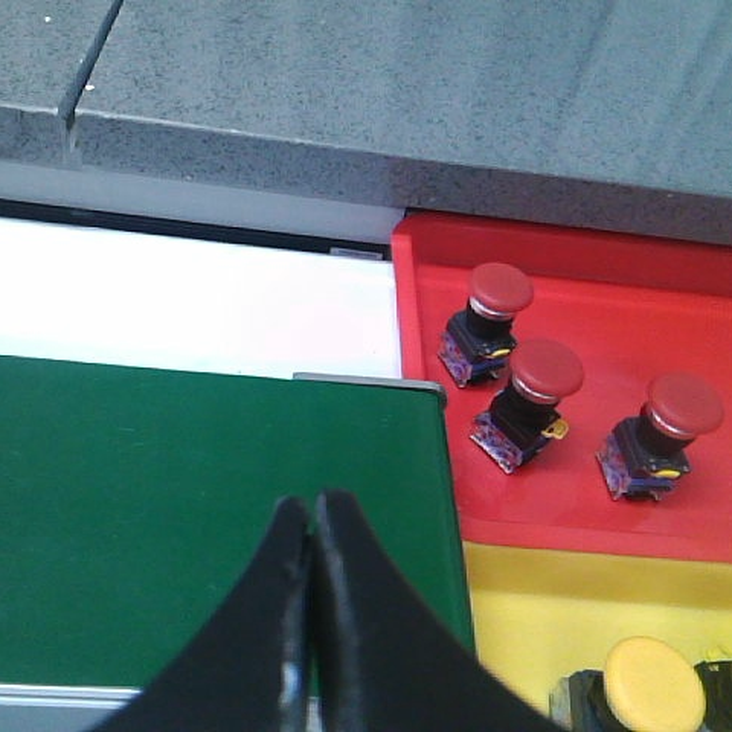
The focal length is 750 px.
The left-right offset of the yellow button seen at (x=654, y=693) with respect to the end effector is 12.5 centimeters to the right.
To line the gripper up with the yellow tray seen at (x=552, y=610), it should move 11.8 centimeters to the right and 18.6 centimeters down.
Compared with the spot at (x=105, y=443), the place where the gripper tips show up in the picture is lower.
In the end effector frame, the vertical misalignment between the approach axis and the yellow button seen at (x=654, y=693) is 14.9 centimeters down.
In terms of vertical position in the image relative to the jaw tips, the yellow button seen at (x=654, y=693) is further down.
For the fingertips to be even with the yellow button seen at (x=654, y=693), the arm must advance 12.3 centimeters.
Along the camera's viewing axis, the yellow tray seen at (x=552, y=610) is 38.0 centimeters out.
